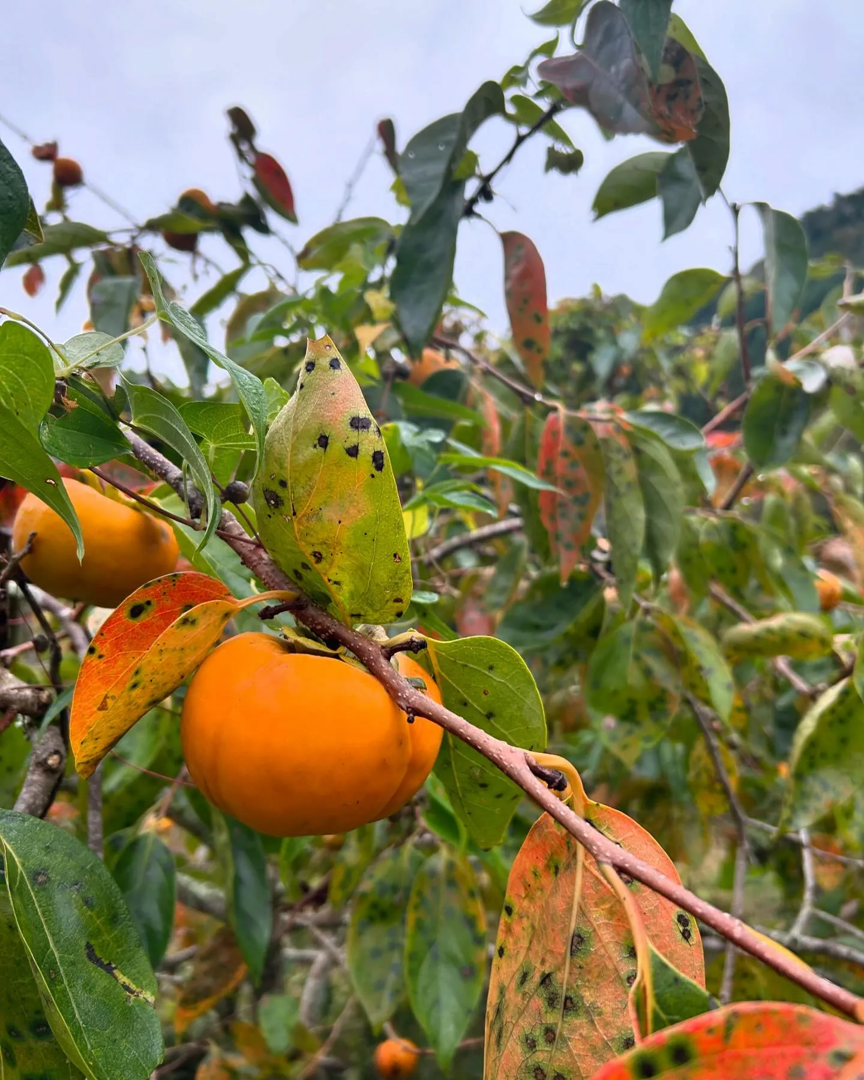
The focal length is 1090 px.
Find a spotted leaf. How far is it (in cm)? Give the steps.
Location: (334, 497)
Endpoints: (310, 341), (360, 620)
Apparent size = √((360 - 310)² + (620 - 341)²) = 283 px
True size ≈ 8.1 cm
Depth = focal length · true size / apparent size = 1090 · 8.1 / 283 = 31.2 cm
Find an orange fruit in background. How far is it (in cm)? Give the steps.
Location: (302, 739)
Endpoints: (183, 708), (429, 771)
Apparent size = √((429 - 183)² + (771 - 708)²) = 254 px
True size ≈ 7.4 cm
Depth = focal length · true size / apparent size = 1090 · 7.4 / 254 = 31.8 cm
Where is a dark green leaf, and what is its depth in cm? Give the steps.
Location: (198, 338)
Endpoints: (140, 256), (264, 433)
Apparent size = √((264 - 140)² + (433 - 256)²) = 216 px
True size ≈ 6.1 cm
Depth = focal length · true size / apparent size = 1090 · 6.1 / 216 = 30.8 cm
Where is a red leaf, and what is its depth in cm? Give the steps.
Location: (573, 480)
Endpoints: (563, 582), (569, 414)
Apparent size = √((569 - 563)² + (582 - 414)²) = 168 px
True size ≈ 10.3 cm
Depth = focal length · true size / apparent size = 1090 · 10.3 / 168 = 66.8 cm
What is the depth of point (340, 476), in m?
0.305
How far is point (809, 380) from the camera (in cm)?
78.1
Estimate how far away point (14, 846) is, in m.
0.326
